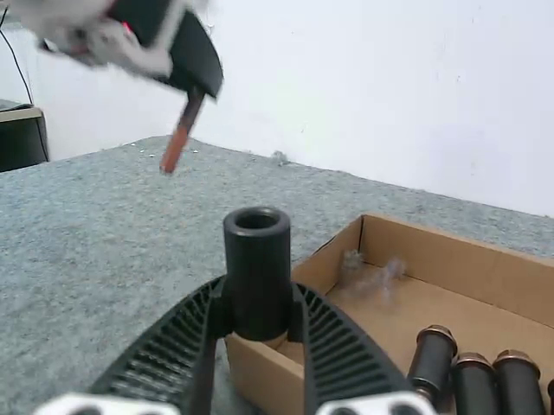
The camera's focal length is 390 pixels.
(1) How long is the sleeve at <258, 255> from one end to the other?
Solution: 1.6 inches
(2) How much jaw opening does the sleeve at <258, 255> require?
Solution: 0.7 inches
